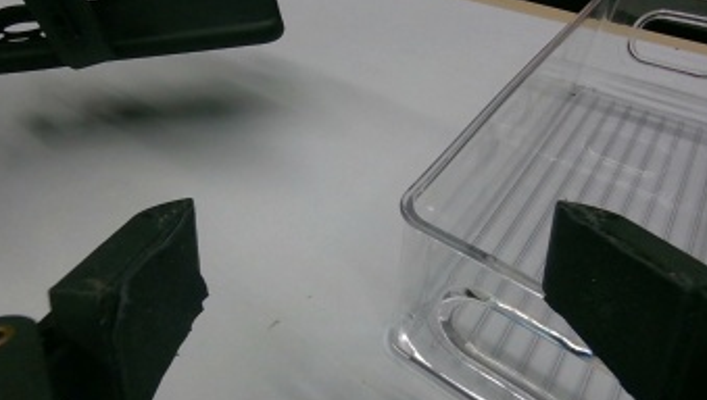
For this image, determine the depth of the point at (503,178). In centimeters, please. Approximately 25.2 cm.
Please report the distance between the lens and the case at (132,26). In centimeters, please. Approximately 23.1 cm.
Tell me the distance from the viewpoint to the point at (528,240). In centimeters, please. Approximately 21.8 cm.
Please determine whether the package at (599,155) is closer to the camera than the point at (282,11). Yes.
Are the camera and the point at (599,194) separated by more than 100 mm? Yes.
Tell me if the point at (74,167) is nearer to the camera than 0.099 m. No.
